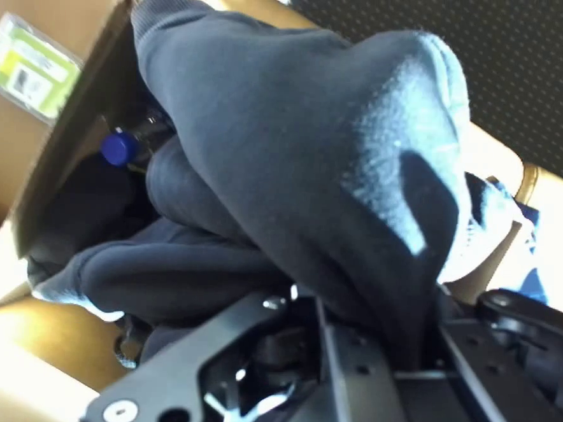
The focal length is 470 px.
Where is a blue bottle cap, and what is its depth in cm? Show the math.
Location: (118, 148)
Edge pixels: (107, 161), (132, 136)
Size in the image = sqrt((132 - 107)**2 + (161 - 136)**2) = 35 px
True size ~ 3.4 cm
Depth = focal length * true size / size in the image = 470 * 3.4 / 35 = 45.7 cm
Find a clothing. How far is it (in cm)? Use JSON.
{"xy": [294, 140], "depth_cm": 11.2}
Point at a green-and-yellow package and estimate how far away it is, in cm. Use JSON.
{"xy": [30, 69], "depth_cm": 61.0}
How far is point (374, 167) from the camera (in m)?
0.110
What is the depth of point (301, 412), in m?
0.088
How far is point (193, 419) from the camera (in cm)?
8.6
